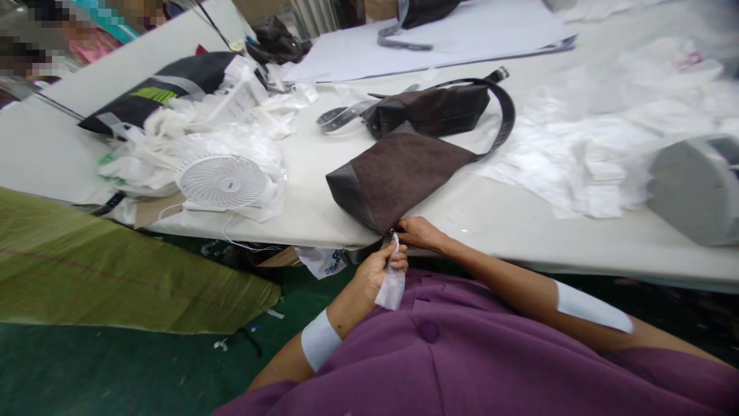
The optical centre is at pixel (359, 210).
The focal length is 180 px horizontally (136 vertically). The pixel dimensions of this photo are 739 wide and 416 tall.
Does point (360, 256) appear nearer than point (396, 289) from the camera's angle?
No

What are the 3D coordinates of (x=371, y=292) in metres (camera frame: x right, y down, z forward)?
(0.019, 0.167, 0.277)

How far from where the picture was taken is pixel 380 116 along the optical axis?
0.495 m

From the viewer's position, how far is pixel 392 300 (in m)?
0.258

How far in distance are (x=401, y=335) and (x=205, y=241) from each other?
1927mm

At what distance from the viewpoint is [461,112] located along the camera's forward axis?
0.461 m

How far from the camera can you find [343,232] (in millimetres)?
438

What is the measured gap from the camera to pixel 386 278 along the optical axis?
0.927 feet

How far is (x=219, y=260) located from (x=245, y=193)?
1514mm

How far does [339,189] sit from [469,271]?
0.285 metres

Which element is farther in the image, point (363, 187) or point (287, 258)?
point (287, 258)

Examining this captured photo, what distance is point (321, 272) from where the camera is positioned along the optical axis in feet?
3.297

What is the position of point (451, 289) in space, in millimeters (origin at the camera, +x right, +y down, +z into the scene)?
(143, 161, 279)

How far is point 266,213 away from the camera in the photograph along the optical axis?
19.85 inches

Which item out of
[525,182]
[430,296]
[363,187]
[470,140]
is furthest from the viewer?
[470,140]

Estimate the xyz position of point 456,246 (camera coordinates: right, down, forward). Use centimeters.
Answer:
(15.3, 7.5, 28.3)

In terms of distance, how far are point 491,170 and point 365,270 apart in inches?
16.71

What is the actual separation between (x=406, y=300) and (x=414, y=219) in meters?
0.173

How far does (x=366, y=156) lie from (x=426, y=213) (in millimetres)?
215

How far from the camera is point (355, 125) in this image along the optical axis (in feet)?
2.103

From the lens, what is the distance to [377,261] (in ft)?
1.015

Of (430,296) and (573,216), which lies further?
(573,216)

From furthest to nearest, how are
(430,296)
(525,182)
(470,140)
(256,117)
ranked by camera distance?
1. (256,117)
2. (470,140)
3. (525,182)
4. (430,296)
